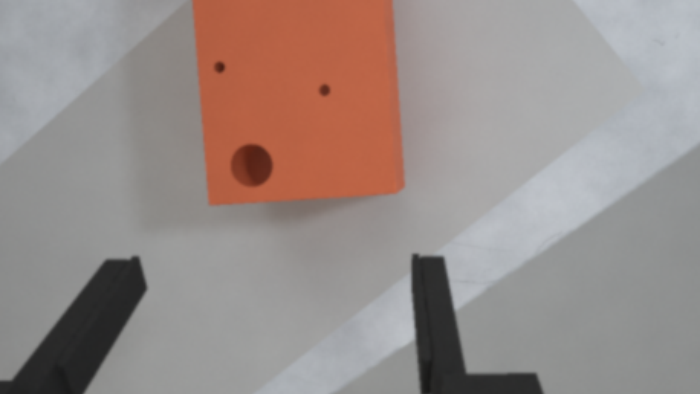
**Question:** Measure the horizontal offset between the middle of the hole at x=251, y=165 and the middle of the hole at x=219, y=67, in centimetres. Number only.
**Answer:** 4.6

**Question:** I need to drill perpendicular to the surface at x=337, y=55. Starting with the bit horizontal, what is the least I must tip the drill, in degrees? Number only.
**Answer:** 90

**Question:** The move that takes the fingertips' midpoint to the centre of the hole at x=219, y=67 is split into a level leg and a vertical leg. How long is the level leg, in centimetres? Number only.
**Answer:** 9.0

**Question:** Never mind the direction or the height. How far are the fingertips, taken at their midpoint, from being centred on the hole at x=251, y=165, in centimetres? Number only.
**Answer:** 5.0

